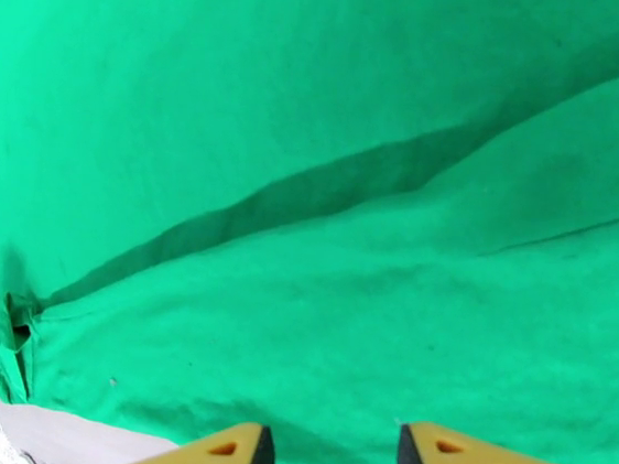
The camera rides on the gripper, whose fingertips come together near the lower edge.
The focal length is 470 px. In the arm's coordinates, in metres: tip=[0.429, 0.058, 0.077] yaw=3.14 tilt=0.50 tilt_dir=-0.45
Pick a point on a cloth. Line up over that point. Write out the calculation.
Cloth: at (335, 161)
Spot straight below the gripper: (438, 321)
Gap right in the picture ≈ -0.035 m
Gap up in the picture ≈ 0.049 m
Picture right, in the arm's axes = (cos(yaw), sin(yaw)) = (cos(3.14), sin(3.14)) = (-1.000, 0.002)
Picture up, in the arm's axes = (-sin(yaw), cos(yaw)) = (-0.002, -1.000)
Move = gap right · picture right + gap up · picture up = -0.035 · (-1.000, 0.002) + 0.049 · (-0.002, -1.000) = (0.035, -0.049) m
Goal = tip + move = (0.429, 0.058) + (0.035, -0.049) = (0.464, 0.009) m
Distance to move = √(0.035² + (-0.049)²) = 0.060 m
Lined up to begin with (within 0.02 m)? 0.060 ≥ 0.02, so no
